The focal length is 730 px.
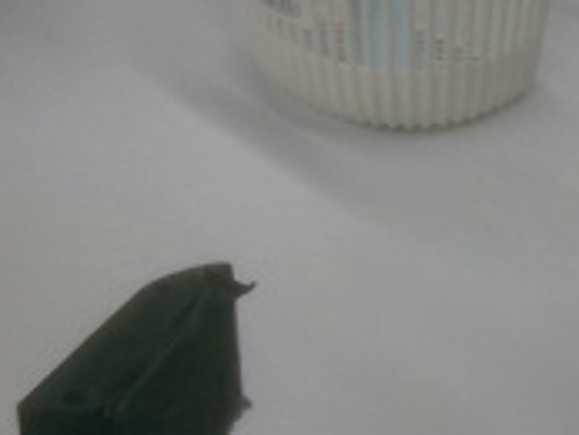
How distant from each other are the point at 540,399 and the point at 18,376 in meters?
0.162

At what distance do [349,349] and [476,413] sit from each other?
0.151 feet

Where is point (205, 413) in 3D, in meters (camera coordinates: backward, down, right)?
(-0.085, 0.022, -0.009)

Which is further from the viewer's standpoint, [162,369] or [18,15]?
[18,15]

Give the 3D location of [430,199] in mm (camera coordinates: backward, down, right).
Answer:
(-282, -7, 56)

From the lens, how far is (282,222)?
28.2cm

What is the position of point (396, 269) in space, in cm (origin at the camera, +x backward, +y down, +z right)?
(-25.7, 1.9, 3.9)

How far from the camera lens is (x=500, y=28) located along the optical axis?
27.9 cm

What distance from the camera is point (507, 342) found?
22.7cm

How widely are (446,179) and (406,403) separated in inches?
4.22

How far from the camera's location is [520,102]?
32.3cm

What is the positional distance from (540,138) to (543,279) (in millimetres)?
83

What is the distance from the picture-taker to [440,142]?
0.308 meters

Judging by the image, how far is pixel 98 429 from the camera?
0.218 feet

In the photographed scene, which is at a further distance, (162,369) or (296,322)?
(296,322)

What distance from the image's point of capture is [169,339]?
0.079 m

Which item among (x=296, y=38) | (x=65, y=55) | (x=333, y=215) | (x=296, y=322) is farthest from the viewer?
(x=65, y=55)

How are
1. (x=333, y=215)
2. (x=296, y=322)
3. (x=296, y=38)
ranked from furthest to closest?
(x=296, y=38)
(x=333, y=215)
(x=296, y=322)

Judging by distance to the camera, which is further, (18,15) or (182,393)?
(18,15)

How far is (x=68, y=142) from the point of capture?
333mm

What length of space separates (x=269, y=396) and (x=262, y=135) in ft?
0.439

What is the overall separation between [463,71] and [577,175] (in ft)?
0.206

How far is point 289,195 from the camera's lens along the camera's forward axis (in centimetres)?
29.3
